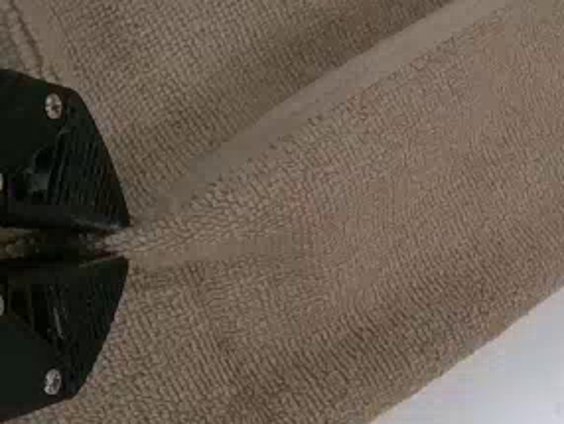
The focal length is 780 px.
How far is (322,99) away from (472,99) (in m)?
0.055

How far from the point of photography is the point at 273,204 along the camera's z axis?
229 mm

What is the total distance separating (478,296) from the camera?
0.261 m

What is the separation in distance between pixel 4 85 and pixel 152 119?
0.246 ft

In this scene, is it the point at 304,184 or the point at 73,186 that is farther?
the point at 304,184

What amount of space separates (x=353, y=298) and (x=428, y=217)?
0.120 feet

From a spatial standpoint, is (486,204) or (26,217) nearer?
(26,217)

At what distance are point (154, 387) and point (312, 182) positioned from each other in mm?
74

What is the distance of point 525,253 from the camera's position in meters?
0.266

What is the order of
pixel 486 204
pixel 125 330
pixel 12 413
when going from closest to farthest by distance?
pixel 12 413 < pixel 125 330 < pixel 486 204

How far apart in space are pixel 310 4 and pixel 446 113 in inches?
2.19

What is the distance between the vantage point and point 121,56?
22.3 cm

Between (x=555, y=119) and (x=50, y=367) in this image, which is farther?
(x=555, y=119)

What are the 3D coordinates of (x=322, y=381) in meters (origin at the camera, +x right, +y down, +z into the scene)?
(0.013, 0.053, 0.241)

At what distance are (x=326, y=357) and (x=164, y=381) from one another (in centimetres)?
5.0

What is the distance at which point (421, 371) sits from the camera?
0.256 meters

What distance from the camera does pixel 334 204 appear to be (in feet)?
0.776

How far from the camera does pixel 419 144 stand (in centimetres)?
24.8

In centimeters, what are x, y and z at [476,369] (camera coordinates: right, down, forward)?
(7.0, 5.7, 27.2)

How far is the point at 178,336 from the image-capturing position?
22.4cm

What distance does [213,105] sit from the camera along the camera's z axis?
9.12 inches

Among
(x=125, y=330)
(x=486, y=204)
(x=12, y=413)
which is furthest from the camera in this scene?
(x=486, y=204)

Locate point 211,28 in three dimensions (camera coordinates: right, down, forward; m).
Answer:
(-0.019, -0.053, 0.231)
